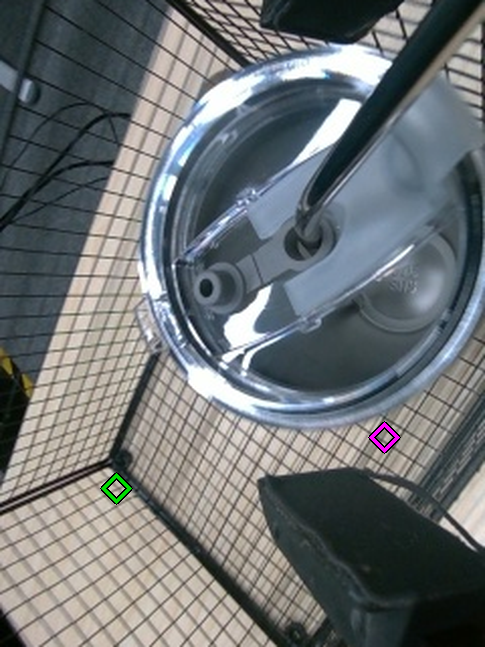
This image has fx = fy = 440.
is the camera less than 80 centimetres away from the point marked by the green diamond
Yes
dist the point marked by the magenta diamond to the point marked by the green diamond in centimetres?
23.9 centimetres
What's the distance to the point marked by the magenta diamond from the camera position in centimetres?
26.2 centimetres
